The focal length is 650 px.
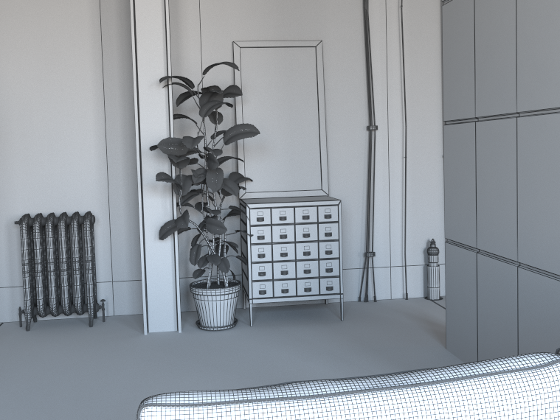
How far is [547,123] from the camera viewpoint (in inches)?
129

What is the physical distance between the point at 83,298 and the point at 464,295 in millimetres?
3211

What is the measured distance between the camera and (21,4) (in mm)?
5577

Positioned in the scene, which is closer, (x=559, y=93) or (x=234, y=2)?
(x=559, y=93)

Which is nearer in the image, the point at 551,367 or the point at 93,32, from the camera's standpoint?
the point at 551,367

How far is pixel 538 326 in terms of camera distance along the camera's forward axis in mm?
3453

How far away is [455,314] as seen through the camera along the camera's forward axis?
14.8ft

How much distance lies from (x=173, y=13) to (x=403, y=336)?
3393mm

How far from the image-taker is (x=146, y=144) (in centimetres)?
521

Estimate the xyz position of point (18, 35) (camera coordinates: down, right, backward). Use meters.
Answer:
(-1.52, -2.26, -5.59)

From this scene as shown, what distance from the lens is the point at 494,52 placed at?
3777 millimetres

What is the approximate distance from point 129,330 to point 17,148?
1.88 m

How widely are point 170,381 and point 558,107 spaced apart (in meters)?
2.78

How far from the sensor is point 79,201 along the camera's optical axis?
5.79 m

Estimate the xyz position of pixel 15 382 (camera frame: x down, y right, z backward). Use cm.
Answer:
(112, -172, -425)

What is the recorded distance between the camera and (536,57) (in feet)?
11.0

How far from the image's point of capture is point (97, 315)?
232 inches

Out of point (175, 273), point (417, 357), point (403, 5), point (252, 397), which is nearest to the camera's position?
point (252, 397)

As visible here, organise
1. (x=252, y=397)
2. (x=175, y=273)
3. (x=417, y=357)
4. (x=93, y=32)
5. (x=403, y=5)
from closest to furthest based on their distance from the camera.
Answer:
(x=252, y=397) < (x=417, y=357) < (x=175, y=273) < (x=93, y=32) < (x=403, y=5)

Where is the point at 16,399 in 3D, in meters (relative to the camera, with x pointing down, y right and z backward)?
(1.14, -1.59, -3.95)

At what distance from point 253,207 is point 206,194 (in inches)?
16.0

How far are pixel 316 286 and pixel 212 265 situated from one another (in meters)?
1.07

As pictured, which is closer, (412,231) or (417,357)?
(417,357)
